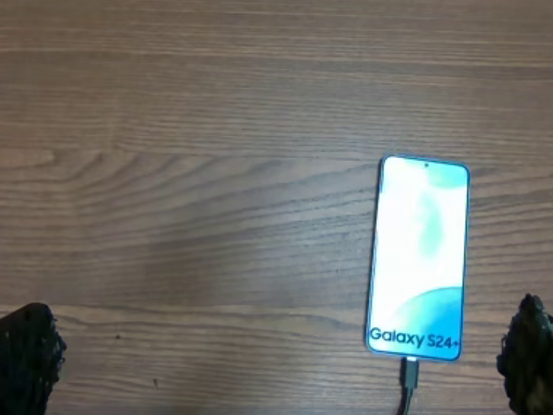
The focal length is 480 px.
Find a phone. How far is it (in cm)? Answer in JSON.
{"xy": [423, 199], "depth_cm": 39.3}
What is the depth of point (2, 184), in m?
0.38
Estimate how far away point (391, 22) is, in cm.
43.6
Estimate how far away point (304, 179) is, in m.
0.40
